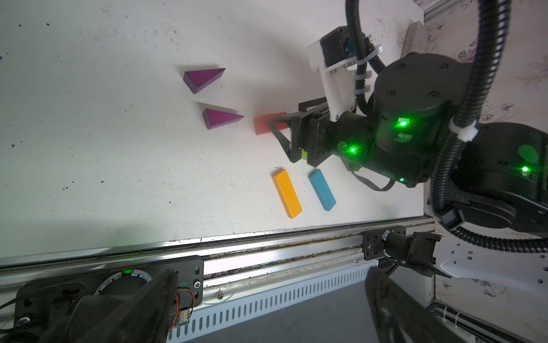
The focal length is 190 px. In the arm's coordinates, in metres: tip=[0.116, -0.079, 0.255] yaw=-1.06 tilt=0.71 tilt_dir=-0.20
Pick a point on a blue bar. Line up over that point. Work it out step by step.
Blue bar: pixel (316, 177)
Where the gripper would land: (196, 209)
Gap right in the image: about 0.247 m
Gap up in the image: about 0.047 m
Image right, in the arm's axes = (cos(yaw), sin(yaw)) = (cos(-1.06), sin(-1.06)) = (0.489, -0.872)
Image up, in the arm's axes = (-sin(yaw), cos(yaw)) = (0.872, 0.489)
Move = gap right * image right + gap up * image up = 0.247 * (0.489, -0.872) + 0.047 * (0.872, 0.489) = (0.162, -0.192) m
Goal = tip + move = (0.116, -0.079) + (0.162, -0.192) = (0.278, -0.271) m
Length of the move = sqrt(0.162^2 + (-0.192)^2) = 0.251 m
Lined up before the move (within 0.02 m)? 0.251 >= 0.02, so no
